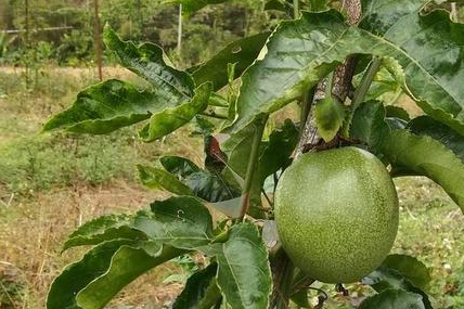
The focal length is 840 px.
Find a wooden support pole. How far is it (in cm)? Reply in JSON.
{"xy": [351, 7], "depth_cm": 49.3}
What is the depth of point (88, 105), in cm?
45.7
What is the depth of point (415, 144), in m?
0.47
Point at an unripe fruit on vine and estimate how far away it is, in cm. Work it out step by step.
Pixel: (336, 214)
Endpoints: (336, 149), (337, 282)
Apparent size = sqrt((337 - 336)**2 + (282 - 149)**2) = 133 px
True size ~ 7.4 cm
Depth = focal length * true size / apparent size = 840 * 7.4 / 133 = 46.7 cm
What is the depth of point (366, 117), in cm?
49.8
